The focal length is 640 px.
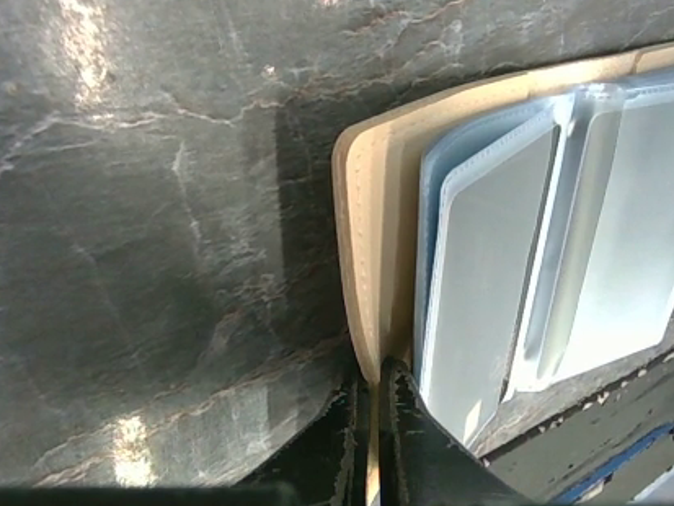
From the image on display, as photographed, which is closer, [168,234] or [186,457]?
[168,234]

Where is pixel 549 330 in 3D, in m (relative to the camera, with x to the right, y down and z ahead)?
(0.063, 0.023, 0.185)

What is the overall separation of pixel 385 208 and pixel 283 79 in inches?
1.13

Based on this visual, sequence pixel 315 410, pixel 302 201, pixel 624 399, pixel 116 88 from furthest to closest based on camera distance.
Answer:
1. pixel 624 399
2. pixel 315 410
3. pixel 302 201
4. pixel 116 88

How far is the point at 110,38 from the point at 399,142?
0.049 m

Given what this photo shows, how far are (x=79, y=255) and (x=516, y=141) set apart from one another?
8.5 cm

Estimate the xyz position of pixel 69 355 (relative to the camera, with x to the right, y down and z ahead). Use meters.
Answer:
(-0.044, 0.017, 0.107)

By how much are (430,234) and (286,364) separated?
0.045m

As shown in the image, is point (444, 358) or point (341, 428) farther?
point (444, 358)

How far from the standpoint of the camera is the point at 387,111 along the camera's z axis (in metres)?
0.114

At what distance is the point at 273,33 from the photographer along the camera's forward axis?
0.341 ft

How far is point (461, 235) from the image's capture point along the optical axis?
0.398ft

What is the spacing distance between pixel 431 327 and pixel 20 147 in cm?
7.7

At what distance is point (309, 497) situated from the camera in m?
0.074

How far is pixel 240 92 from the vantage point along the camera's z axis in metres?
0.105

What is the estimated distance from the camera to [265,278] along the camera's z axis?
0.408 ft

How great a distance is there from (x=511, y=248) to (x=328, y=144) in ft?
0.177

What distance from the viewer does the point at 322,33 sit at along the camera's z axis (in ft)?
0.357

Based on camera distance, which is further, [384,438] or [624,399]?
[624,399]

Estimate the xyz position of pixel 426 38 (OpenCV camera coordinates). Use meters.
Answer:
(0.017, -0.040, 0.123)

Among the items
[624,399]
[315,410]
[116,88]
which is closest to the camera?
[116,88]

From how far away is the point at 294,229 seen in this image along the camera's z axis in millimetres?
124

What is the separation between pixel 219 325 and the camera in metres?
0.123
